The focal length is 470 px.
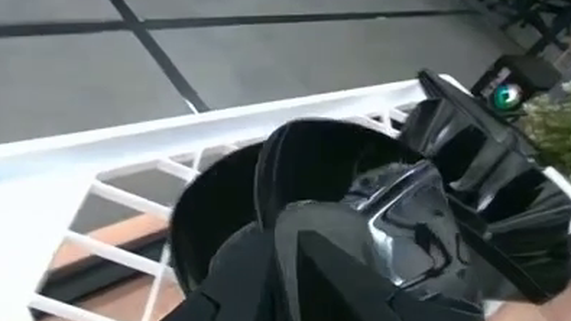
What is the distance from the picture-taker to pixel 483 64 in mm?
3614

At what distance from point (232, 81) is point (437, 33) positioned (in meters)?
2.203

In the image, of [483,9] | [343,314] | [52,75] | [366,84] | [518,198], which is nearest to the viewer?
[343,314]

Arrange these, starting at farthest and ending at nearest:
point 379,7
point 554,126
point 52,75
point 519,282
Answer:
point 379,7, point 52,75, point 554,126, point 519,282

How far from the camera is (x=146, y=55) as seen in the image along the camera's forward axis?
6.219 feet

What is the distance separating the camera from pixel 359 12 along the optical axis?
10.629 feet

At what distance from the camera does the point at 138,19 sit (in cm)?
202.8

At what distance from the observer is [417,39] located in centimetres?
335.0

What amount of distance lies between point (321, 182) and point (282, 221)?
0.027 metres

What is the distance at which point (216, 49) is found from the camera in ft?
7.024

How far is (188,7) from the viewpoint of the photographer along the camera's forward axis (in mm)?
2279

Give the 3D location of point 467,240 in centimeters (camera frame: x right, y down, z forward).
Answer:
(6.9, 3.1, 18.5)

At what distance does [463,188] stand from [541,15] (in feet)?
14.112

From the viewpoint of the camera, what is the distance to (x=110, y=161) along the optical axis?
0.572 ft

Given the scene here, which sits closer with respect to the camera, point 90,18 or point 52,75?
point 52,75

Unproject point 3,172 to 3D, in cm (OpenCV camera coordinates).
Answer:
(-9.2, 0.4, 14.5)

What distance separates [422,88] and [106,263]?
24.0cm

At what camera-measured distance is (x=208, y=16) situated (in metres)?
2.309

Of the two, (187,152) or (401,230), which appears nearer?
(401,230)

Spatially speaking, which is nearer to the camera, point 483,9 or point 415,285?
point 415,285

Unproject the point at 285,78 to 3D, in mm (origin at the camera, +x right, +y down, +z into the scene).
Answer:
(-6, -385, 2240)

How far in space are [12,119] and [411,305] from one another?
157.1 cm

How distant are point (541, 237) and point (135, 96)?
5.393ft
